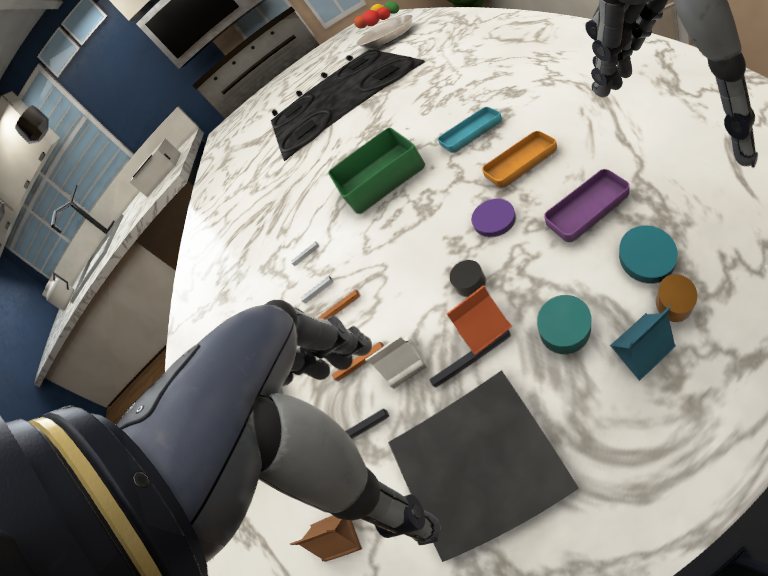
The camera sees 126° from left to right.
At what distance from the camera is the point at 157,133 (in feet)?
8.010

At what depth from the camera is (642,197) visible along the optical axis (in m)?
0.344

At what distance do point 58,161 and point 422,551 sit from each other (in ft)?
13.039

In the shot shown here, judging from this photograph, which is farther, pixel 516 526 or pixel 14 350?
pixel 14 350

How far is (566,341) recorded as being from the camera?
0.979 feet

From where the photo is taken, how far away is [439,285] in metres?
0.436

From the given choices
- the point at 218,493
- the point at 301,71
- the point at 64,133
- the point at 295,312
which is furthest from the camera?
the point at 64,133

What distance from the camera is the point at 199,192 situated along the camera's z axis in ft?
4.162

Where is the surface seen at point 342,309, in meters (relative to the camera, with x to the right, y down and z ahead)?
(-0.059, 0.031, 0.497)

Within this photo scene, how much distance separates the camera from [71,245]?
2635mm

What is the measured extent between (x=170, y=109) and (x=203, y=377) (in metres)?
3.464

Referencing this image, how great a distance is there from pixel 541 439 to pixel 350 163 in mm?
569

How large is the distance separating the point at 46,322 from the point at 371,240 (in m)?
4.405

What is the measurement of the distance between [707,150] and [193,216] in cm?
141.3

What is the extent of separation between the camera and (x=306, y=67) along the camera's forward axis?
160.9 cm

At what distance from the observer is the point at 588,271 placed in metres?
0.342

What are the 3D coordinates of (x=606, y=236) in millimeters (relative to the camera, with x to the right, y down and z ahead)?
(260, -60, 349)

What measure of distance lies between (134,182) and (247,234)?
6.735ft

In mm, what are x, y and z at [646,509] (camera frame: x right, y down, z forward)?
(224, 189, 197)

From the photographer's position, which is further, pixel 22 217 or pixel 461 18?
pixel 22 217

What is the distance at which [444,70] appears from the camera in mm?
772

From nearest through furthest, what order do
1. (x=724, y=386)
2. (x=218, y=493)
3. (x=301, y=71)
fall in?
1. (x=218, y=493)
2. (x=724, y=386)
3. (x=301, y=71)

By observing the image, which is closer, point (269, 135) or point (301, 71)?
point (269, 135)
